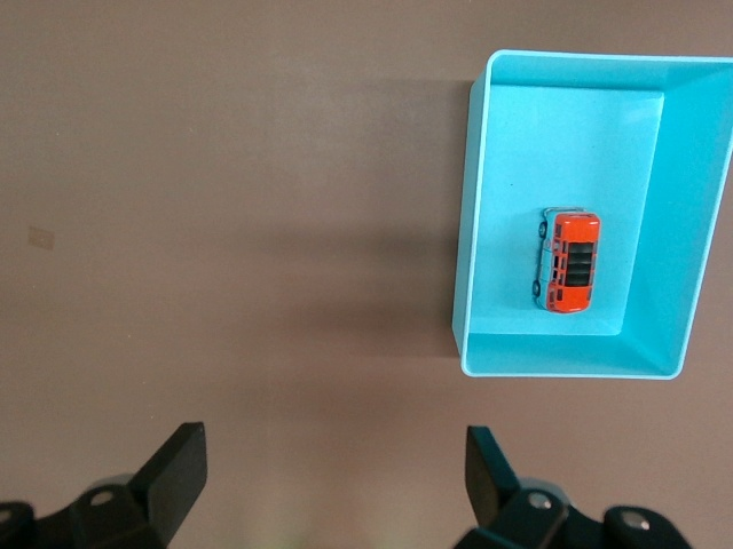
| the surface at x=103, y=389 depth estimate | 22.2 inches |
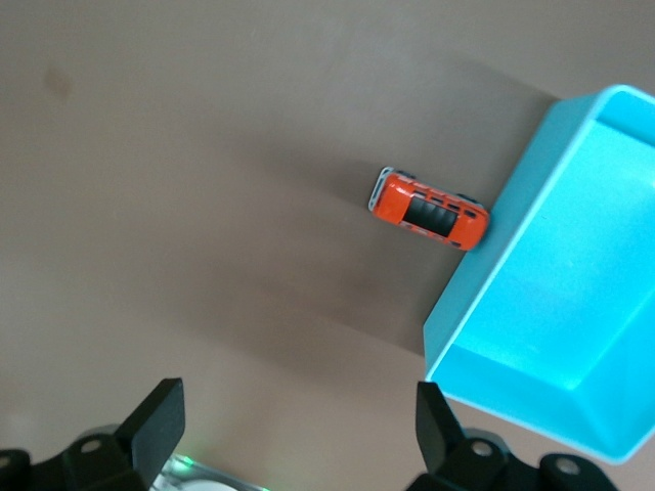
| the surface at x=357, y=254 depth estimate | 18.2 inches |
